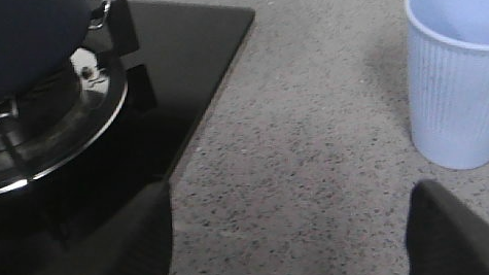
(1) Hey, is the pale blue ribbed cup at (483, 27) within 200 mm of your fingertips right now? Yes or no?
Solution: No.
